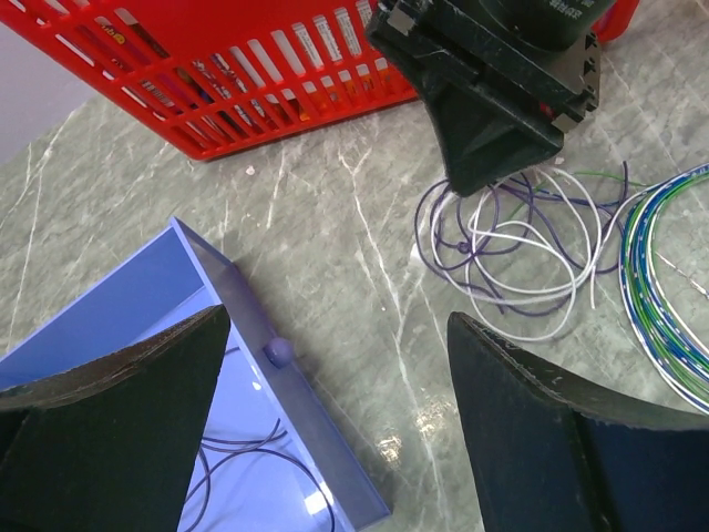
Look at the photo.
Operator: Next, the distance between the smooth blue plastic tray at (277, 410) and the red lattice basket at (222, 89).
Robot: ~9.8 in
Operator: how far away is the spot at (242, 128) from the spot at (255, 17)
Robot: About 4.3 in, straight-line.
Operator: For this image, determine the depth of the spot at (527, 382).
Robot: That's 3.4 in.
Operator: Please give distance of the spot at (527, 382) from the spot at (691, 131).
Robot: It's about 12.0 in.
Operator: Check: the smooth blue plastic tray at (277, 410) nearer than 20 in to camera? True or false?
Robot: True.
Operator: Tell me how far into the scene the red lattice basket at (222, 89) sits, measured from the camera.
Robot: 13.2 in from the camera.
